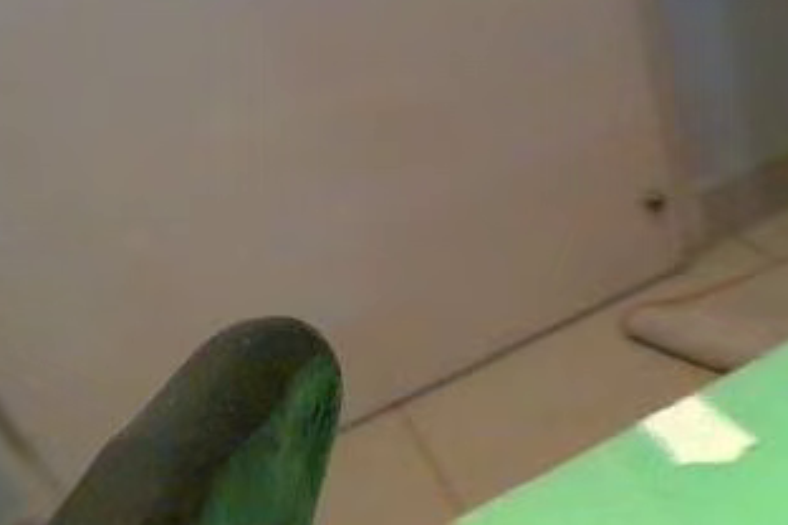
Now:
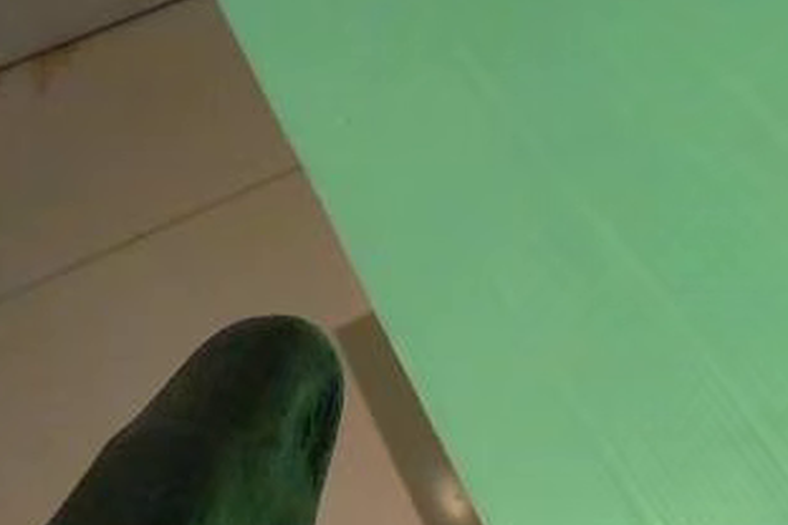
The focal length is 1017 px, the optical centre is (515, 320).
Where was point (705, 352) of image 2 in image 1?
out of view
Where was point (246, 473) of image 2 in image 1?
on the gripper
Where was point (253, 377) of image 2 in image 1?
on the gripper
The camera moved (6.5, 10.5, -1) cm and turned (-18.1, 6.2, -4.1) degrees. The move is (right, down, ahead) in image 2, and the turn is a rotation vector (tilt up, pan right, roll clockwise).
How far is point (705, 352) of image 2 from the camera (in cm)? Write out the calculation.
In image 1: out of view, so can't triangulate
Depth ~ 29.5 cm
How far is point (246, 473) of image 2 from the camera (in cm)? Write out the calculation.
In image 1: it moves with the camera, so can't triangulate
Depth ~ 7.5 cm
